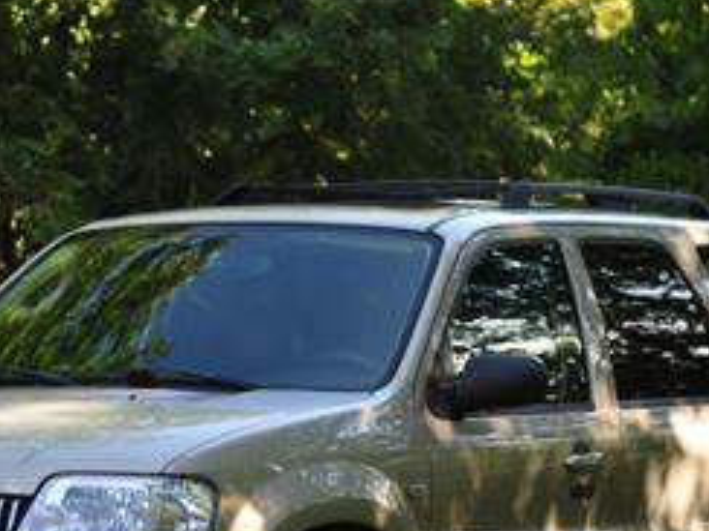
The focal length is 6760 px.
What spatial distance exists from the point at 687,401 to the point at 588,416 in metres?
1.21

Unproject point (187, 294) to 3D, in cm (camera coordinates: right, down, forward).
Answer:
(-52, 9, 2120)

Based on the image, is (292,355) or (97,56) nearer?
(292,355)

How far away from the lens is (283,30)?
2118 inches

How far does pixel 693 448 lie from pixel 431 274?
7.33 feet

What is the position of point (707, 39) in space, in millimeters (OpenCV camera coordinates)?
(2458, -1578, 47169)

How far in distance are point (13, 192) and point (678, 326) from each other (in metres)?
30.2

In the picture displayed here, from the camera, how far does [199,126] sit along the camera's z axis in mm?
55000

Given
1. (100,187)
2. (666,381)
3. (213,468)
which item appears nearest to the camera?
(213,468)

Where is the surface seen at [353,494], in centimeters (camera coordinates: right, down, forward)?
(0, 66, 1946)

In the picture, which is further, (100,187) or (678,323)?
(100,187)

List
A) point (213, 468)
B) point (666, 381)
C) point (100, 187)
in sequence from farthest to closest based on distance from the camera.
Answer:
1. point (100, 187)
2. point (666, 381)
3. point (213, 468)

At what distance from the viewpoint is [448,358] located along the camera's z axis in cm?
2082

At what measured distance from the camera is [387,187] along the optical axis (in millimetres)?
23277

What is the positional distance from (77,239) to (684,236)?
7.79ft

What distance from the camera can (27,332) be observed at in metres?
21.8

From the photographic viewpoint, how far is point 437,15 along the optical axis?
55166 millimetres

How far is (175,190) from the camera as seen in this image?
54931 mm

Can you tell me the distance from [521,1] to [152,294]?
41.6m

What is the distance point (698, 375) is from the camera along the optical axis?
76.8 feet

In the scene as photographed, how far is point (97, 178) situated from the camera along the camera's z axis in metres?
54.5

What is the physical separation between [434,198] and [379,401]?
11.7 feet

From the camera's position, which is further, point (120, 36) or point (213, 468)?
point (120, 36)
